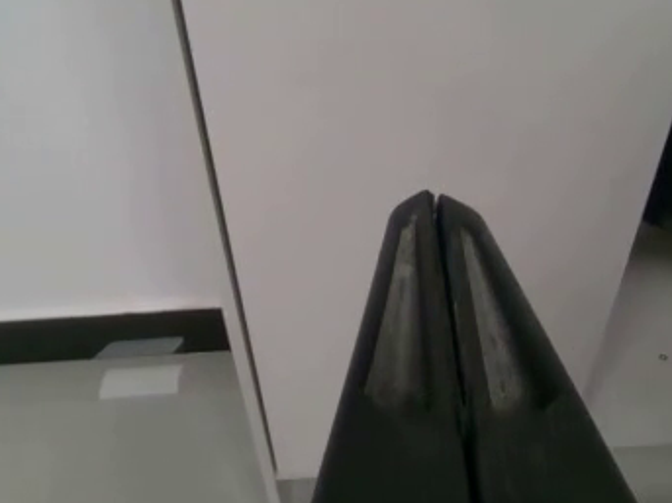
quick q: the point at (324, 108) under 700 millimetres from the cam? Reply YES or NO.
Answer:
YES
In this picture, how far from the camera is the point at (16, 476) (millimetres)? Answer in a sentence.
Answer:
The point at (16, 476) sits 646 millimetres from the camera.
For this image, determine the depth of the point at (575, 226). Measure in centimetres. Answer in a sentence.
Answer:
The point at (575, 226) appears at a camera distance of 35.6 centimetres.
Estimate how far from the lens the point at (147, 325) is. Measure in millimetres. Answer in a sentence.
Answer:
Along the camera's viewing axis, the point at (147, 325) is 732 millimetres out.
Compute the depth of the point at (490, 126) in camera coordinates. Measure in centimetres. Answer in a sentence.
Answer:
The depth of the point at (490, 126) is 31.4 centimetres.
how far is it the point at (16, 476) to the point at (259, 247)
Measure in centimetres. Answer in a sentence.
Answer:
Between the point at (16, 476) and the point at (259, 247), the distance is 44.7 centimetres.
